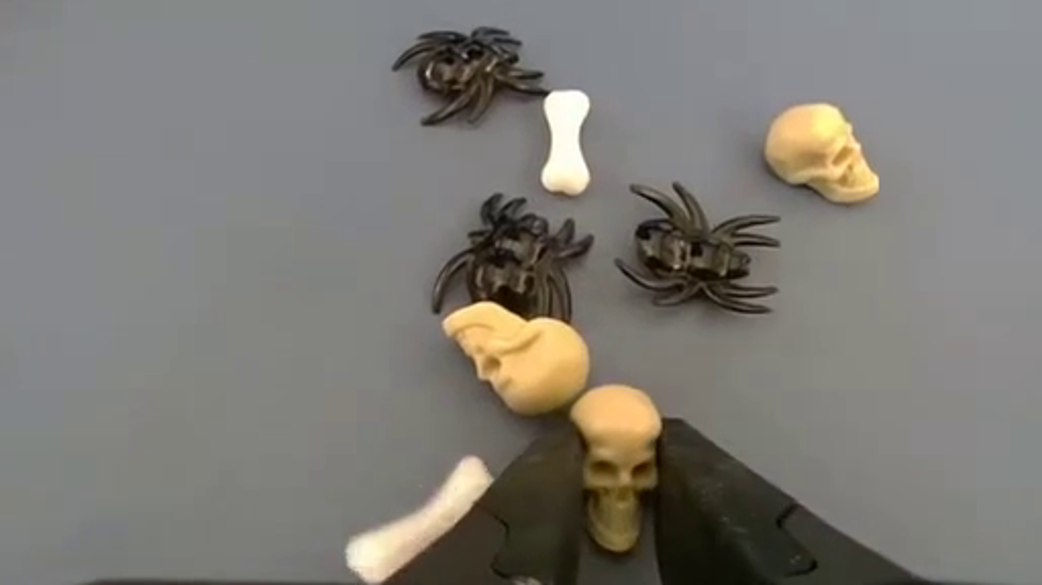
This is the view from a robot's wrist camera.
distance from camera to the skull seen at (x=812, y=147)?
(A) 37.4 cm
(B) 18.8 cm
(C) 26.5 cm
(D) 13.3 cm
D
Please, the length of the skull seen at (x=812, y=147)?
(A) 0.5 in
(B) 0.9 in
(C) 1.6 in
B
